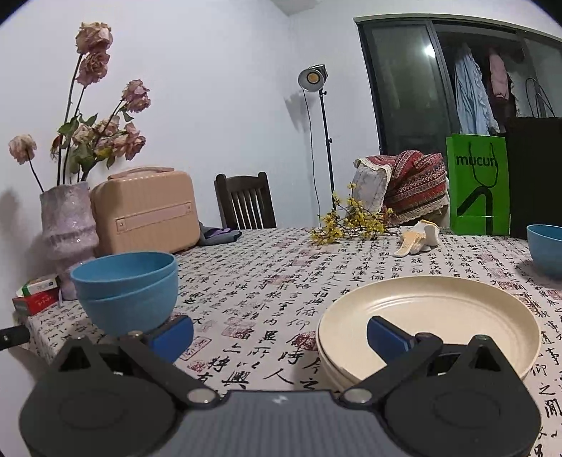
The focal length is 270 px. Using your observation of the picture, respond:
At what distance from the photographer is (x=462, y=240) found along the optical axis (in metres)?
0.558

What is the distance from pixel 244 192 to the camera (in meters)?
1.345

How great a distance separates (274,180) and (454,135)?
121.9 centimetres

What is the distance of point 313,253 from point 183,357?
397 mm

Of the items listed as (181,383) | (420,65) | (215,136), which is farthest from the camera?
(420,65)

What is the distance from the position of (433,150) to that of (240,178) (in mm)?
1614

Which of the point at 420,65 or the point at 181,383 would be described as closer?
the point at 181,383

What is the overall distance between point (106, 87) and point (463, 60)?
309.4 cm

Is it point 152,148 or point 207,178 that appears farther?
point 207,178

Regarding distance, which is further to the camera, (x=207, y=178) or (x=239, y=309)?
(x=207, y=178)

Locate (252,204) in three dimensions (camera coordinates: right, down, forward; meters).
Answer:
(-0.146, -0.126, 1.383)

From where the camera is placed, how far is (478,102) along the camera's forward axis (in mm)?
1919

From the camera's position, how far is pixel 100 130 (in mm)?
498

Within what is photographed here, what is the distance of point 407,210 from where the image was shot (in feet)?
3.870

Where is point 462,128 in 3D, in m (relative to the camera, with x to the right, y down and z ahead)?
(1.871, -1.089, 2.169)

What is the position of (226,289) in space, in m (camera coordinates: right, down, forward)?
(-0.093, 0.102, 0.440)

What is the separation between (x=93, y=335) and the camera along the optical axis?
0.973 feet

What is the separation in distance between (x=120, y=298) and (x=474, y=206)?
0.790 metres

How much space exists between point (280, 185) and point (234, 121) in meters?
0.578

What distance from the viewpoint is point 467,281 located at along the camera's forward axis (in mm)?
242

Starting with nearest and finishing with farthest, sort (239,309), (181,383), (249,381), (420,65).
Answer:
1. (181,383)
2. (249,381)
3. (239,309)
4. (420,65)

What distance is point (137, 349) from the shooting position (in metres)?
0.072

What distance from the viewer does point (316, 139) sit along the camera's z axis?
1979 mm
